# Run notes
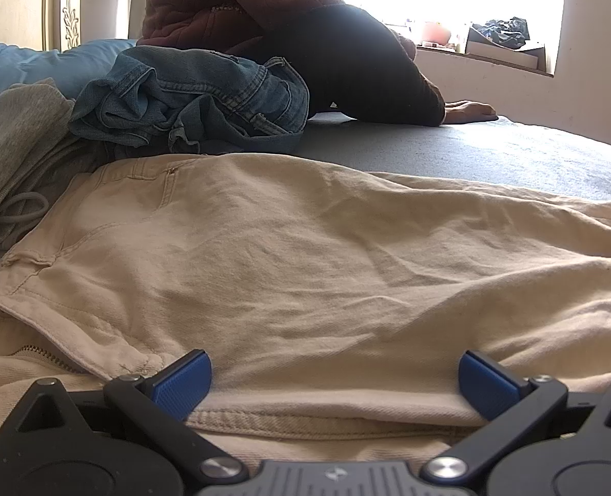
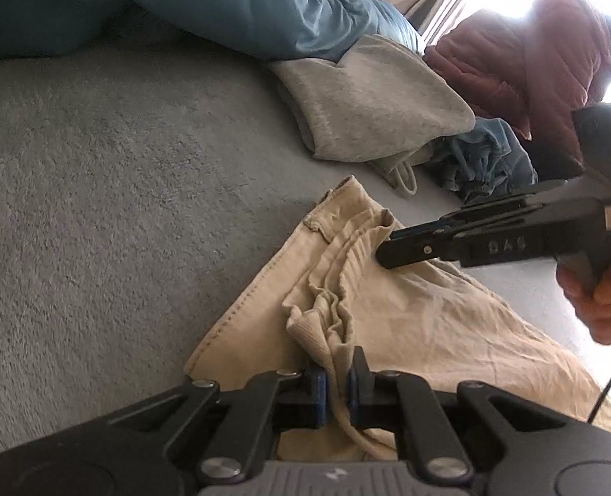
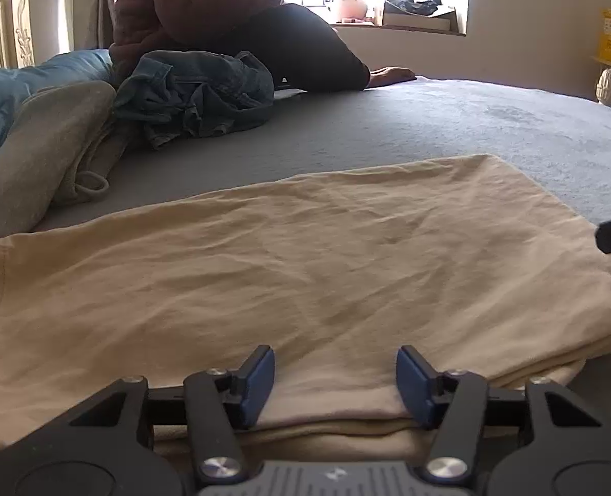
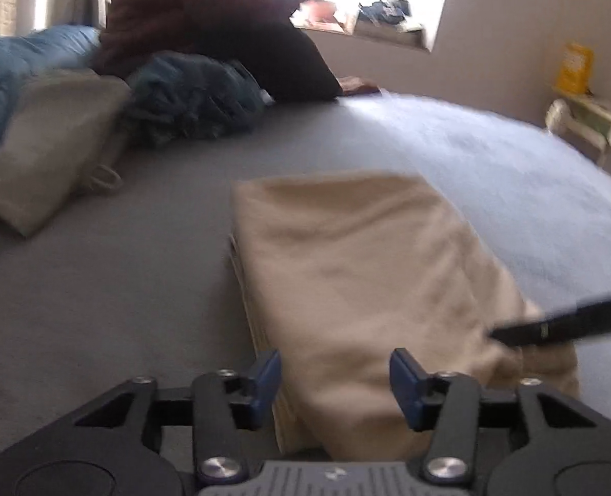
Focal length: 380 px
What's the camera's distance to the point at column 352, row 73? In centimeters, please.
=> Roughly 168.3 cm.
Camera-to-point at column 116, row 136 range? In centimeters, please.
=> Depth: 45.5 cm.
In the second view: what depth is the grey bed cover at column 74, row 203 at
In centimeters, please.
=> Roughly 16.7 cm from the viewpoint.
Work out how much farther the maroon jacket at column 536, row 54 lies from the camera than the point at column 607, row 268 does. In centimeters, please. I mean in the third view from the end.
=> 42.7 cm farther.
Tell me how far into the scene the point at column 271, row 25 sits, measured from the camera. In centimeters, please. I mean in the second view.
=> About 33.2 cm from the camera.
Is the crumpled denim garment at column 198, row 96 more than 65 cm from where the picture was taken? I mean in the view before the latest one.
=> No.
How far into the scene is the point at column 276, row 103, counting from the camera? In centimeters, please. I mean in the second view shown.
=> Close to 37.2 cm.
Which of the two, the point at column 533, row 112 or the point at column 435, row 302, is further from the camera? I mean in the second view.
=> That's the point at column 533, row 112.
